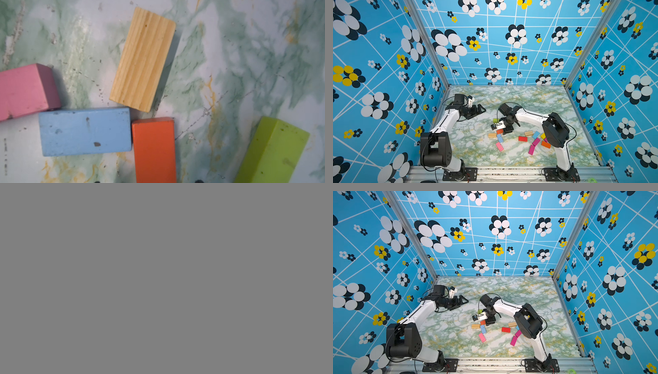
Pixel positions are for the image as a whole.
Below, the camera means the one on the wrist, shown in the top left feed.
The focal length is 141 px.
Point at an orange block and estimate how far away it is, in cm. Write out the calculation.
Location: (154, 162)
Edges: (135, 164), (175, 161)
Apparent size = √((175 − 135)² + (164 − 161)²) = 40 px
Real size ≈ 2.9 cm
Depth = focal length × real size ÷ apparent size = 141 × 2.9 ÷ 40 = 10.2 cm
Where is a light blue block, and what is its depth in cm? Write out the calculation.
Location: (85, 131)
Edges: (40, 134), (131, 128)
Apparent size = √((131 − 40)² + (134 − 128)²) = 91 px
Real size ≈ 6.1 cm
Depth = focal length × real size ÷ apparent size = 141 × 6.1 ÷ 91 = 9.5 cm
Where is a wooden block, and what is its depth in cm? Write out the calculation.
Location: (142, 58)
Edges: (122, 53), (163, 66)
Apparent size = √((163 − 122)² + (66 − 53)²) = 43 px
Real size ≈ 2.8 cm
Depth = focal length × real size ÷ apparent size = 141 × 2.8 ÷ 43 = 9.2 cm
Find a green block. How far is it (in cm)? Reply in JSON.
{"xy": [270, 162], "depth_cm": 10.6}
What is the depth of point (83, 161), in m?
0.11
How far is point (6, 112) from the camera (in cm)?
9.1
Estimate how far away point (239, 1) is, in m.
0.11
